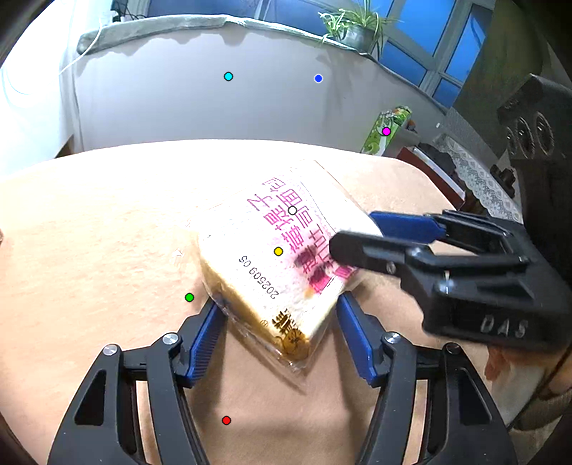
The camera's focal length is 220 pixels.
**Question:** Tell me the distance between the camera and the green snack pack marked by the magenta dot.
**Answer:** Approx. 0.724 meters.

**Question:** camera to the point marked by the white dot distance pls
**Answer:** Approx. 0.120 meters.

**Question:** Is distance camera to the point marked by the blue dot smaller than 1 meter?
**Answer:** Yes.

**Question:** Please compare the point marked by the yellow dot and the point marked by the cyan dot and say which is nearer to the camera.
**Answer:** The point marked by the yellow dot.

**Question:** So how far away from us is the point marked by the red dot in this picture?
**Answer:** Approx. 0.082 meters.

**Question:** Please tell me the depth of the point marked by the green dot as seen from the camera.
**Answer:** Approx. 0.121 meters.

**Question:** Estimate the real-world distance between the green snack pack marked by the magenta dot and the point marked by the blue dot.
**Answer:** Approx. 0.349 meters.

